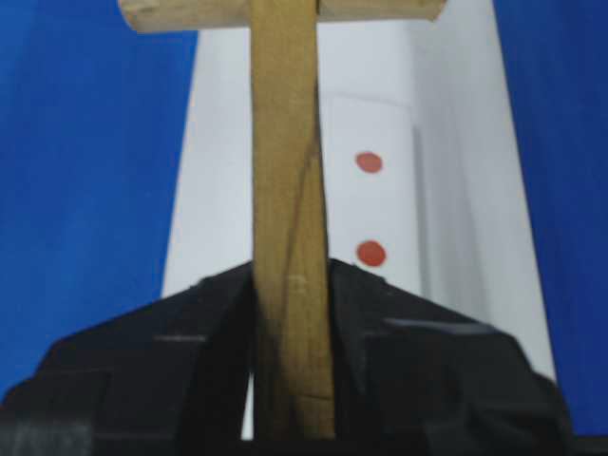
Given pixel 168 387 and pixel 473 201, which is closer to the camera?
pixel 168 387

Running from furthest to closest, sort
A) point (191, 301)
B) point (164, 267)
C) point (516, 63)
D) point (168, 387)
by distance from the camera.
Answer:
point (516, 63)
point (164, 267)
point (191, 301)
point (168, 387)

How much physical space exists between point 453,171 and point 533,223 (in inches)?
2.20

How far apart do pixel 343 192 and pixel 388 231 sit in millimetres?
34

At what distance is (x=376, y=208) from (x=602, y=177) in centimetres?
15.3

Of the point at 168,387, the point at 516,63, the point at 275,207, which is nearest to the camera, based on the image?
the point at 168,387

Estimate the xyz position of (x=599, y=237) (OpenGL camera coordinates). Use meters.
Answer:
(0.177, -0.001, -0.365)

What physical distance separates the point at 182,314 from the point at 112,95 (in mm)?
306

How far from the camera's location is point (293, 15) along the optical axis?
14.4 centimetres

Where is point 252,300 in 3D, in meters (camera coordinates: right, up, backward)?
(-0.010, -0.013, -0.126)

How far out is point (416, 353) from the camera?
7.6cm

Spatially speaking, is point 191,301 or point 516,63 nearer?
point 191,301

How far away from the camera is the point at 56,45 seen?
37.9 cm

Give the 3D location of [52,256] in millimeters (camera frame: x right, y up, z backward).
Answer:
(-127, -10, -316)

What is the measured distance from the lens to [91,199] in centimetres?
33.4

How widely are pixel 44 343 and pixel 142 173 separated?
0.106 m

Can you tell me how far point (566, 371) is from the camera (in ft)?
1.065

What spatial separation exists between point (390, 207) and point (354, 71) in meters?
0.105

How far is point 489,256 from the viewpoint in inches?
13.71

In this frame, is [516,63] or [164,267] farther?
[516,63]

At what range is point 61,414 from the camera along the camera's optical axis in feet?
0.211

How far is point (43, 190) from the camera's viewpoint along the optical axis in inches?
13.08

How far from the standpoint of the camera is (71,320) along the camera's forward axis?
11.90 inches
